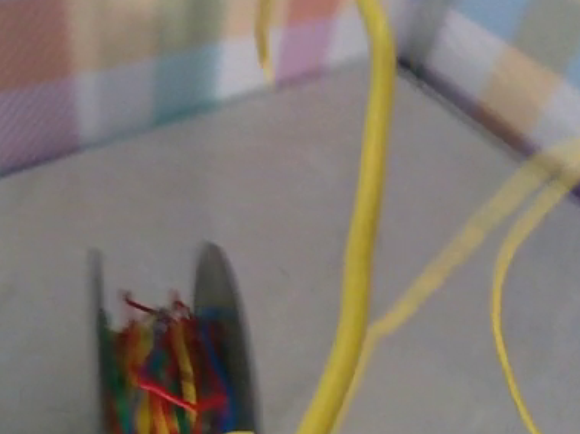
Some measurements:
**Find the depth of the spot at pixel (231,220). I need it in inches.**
It's about 23.3 inches away.

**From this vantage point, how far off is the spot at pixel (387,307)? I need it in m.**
0.553 meters from the camera.

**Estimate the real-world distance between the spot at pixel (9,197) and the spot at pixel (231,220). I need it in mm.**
Roughly 213 millimeters.

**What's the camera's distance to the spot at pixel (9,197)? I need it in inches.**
Depth: 21.9 inches.

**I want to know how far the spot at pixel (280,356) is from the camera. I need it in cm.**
Its depth is about 49.3 centimeters.

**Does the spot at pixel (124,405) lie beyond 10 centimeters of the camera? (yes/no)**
yes

